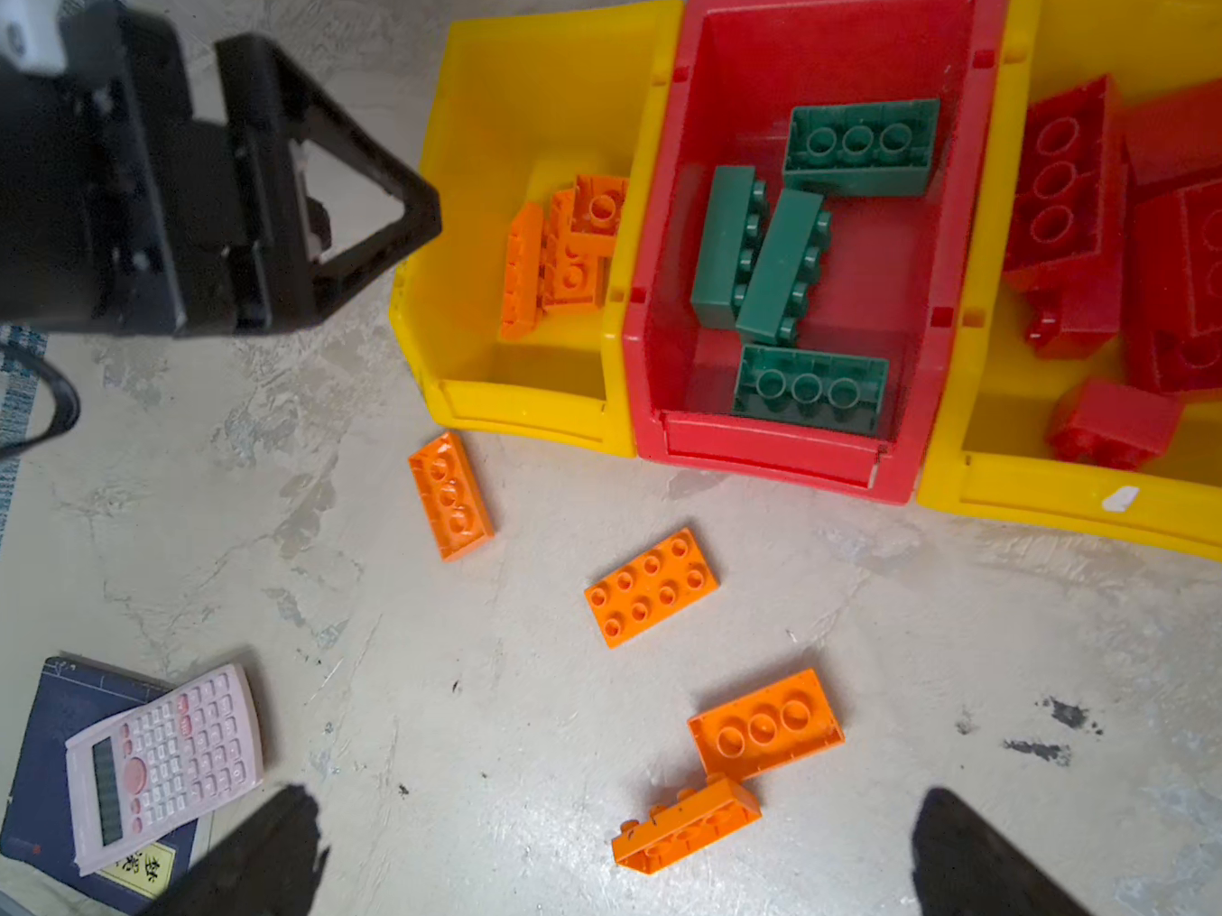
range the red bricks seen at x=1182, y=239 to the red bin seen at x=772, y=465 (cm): 16
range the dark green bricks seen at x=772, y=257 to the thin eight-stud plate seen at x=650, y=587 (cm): 16
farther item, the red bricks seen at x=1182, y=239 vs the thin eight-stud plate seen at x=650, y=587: thin eight-stud plate
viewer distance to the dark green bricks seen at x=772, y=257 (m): 0.28
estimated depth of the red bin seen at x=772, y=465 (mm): 267
